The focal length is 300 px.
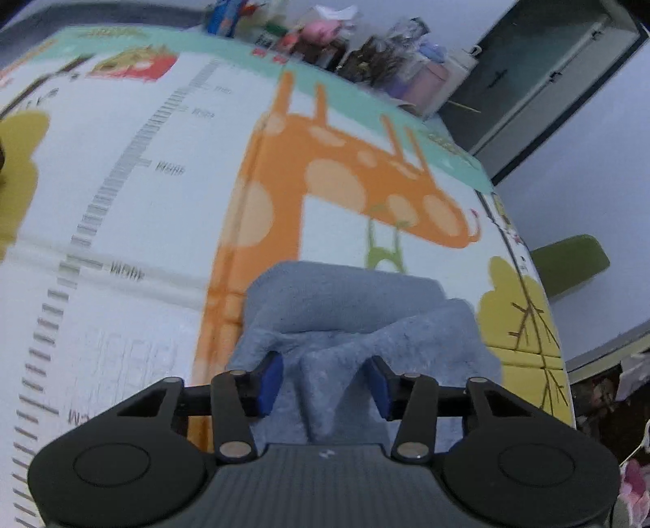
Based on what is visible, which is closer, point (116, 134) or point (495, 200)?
point (116, 134)

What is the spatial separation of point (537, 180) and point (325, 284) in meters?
1.846

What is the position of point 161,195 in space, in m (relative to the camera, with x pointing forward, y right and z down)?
(0.221, -0.136, -0.078)

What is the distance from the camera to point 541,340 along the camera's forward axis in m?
0.413

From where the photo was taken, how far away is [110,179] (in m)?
0.204

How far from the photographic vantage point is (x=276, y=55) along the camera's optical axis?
1.629 feet

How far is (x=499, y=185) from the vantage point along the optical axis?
1.627 meters

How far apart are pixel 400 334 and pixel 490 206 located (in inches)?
21.84

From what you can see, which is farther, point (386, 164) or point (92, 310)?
point (386, 164)

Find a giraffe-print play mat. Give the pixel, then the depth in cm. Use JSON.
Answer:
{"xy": [142, 195], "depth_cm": 21.2}

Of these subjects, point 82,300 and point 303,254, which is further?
point 303,254

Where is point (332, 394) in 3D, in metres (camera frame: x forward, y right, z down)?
(0.141, 0.004, 0.050)

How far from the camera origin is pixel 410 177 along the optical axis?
0.441 metres

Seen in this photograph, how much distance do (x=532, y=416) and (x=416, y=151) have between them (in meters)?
0.560

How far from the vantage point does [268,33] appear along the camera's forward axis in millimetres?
472

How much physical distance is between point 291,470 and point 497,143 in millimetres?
2173

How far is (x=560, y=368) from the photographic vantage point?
415 mm

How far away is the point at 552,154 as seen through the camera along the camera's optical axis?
1.267m
